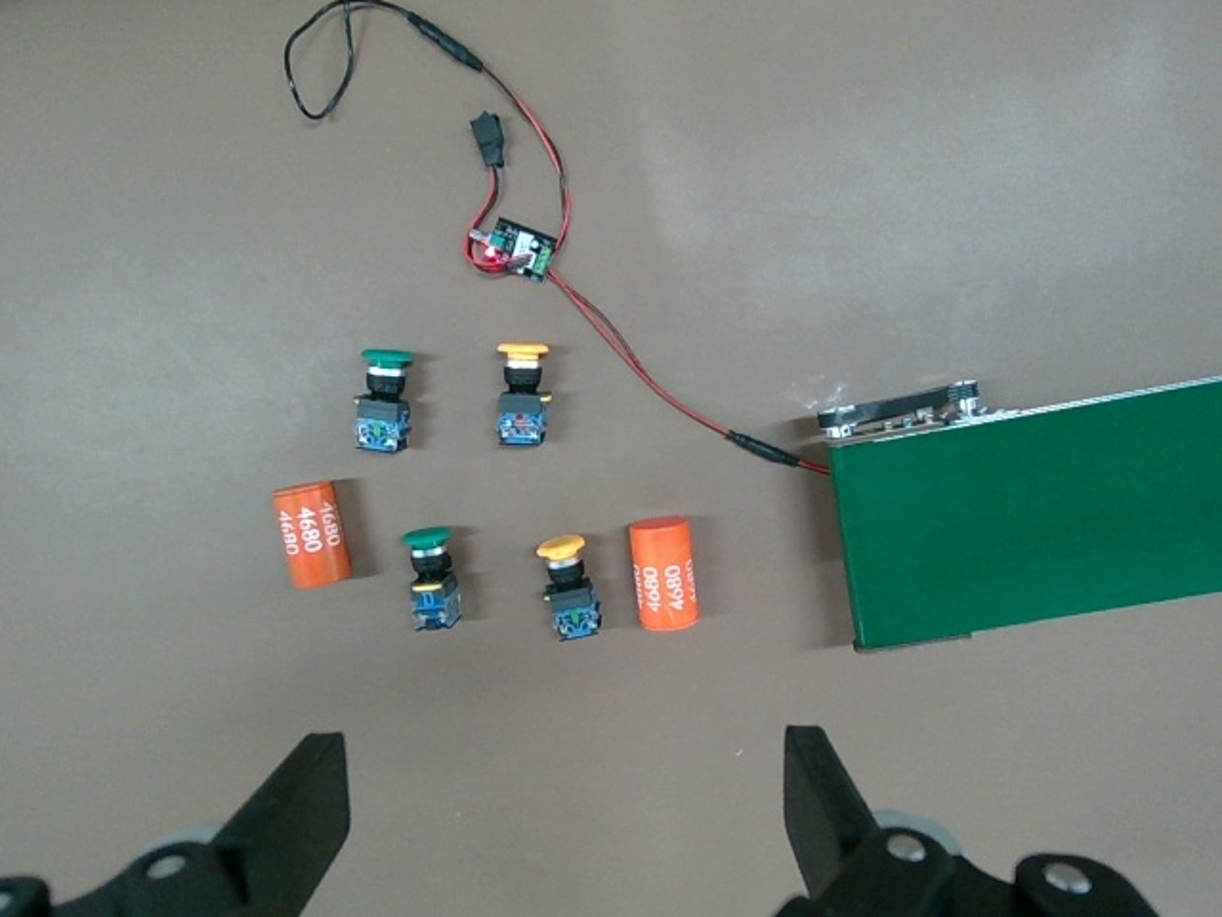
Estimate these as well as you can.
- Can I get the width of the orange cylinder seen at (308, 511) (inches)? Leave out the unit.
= 1.8
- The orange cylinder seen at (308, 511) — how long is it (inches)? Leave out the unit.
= 3.1
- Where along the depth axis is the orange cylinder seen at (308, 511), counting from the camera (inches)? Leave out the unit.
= 22.7
